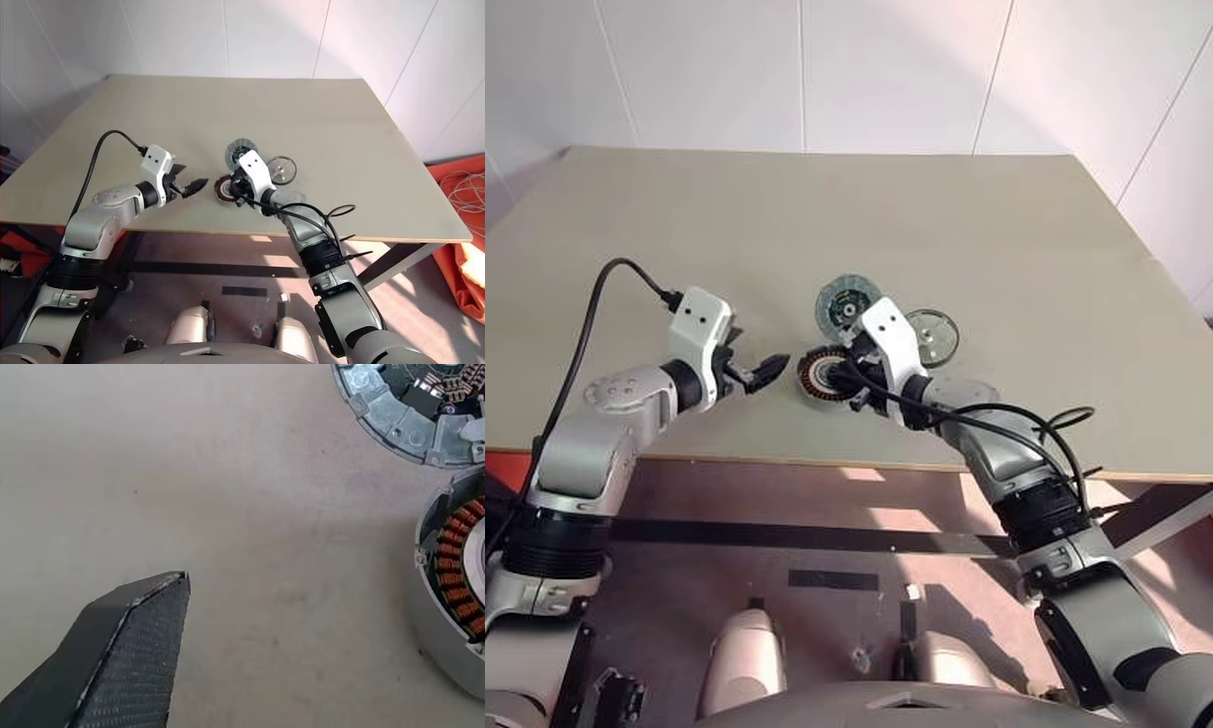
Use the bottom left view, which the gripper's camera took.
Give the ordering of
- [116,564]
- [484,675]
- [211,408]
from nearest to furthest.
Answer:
[484,675]
[116,564]
[211,408]

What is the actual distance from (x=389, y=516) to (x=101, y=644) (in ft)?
0.497

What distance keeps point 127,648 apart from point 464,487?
0.145 m

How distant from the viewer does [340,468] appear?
0.729ft

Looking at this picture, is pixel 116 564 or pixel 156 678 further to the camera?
pixel 116 564

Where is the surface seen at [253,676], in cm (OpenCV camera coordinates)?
(0.4, 4.1, 16.7)

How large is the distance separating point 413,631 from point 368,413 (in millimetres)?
74

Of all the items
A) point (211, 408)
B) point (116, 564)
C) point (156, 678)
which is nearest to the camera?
point (156, 678)

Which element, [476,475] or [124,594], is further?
[476,475]

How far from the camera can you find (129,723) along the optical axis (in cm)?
7.6

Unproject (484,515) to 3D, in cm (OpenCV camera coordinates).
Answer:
(8.2, -1.0, 17.2)

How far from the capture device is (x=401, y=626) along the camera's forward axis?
0.563 ft

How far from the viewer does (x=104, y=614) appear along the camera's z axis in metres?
0.079

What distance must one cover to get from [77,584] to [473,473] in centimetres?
14.5

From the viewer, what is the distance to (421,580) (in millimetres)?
161

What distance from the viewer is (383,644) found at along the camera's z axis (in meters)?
0.168

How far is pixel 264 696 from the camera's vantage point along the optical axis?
0.162 meters

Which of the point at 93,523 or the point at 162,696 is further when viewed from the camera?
the point at 93,523

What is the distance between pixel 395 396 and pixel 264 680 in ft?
0.338

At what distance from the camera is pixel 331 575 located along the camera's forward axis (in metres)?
0.188

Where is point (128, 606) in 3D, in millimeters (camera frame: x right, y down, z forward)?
(-16, 9, 81)

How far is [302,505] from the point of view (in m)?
0.211

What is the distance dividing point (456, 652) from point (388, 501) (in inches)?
2.93
